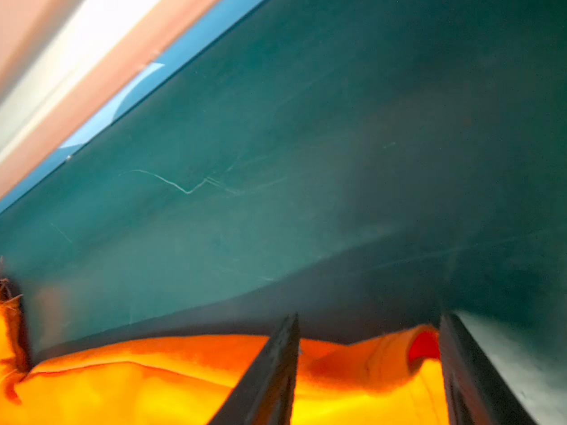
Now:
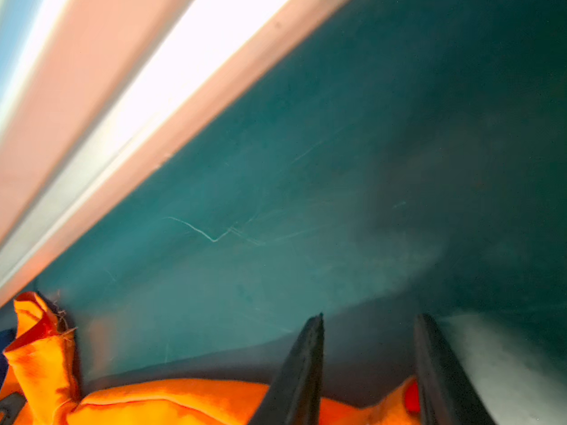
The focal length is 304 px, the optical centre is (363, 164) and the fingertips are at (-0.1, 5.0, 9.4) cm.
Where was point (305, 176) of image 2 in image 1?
[290, 120]
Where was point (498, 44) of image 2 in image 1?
out of view
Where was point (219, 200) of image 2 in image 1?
[194, 149]
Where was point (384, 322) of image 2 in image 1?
[369, 262]
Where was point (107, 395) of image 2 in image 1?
[62, 362]
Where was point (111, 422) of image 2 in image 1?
[66, 388]
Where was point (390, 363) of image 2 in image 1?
[375, 300]
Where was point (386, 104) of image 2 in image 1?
[380, 43]
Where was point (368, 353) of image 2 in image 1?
[352, 295]
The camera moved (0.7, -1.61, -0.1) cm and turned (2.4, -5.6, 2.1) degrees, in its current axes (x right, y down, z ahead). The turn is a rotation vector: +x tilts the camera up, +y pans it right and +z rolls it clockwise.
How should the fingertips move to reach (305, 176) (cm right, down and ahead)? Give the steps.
Match in image 1: (290, 120)
Lens distortion: small, but non-square pixels can throw off triangulation
Depth ≈ 13.5 cm
Right of the camera = (x - centre x) * depth / focal length = (305 - 363) * 13.5 / 304 = -2.6 cm
Down from the camera = (y - centre y) * depth / focal length = (176 - 164) * 13.5 / 304 = 0.5 cm
From the fingertips = (right, down, depth) - fingertips = (-2.6, 0.5, 13.5) - (-0.1, 5.0, 9.4) = (-2.5, -4.5, 4.1) cm
Would the fingertips close on that exact spot? no
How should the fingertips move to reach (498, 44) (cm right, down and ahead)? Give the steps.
Match in image 1: out of view, so can't triangulate
Depth ≈ 9.4 cm
Right of the camera ≈ 4.2 cm
Down from the camera ≈ -3.5 cm
From the fingertips = (right, down, depth) - fingertips = (4.2, -3.5, 9.4) - (-0.1, 5.0, 9.4) = (4.3, -8.5, 0.0) cm
Would the fingertips close on that exact spot? no
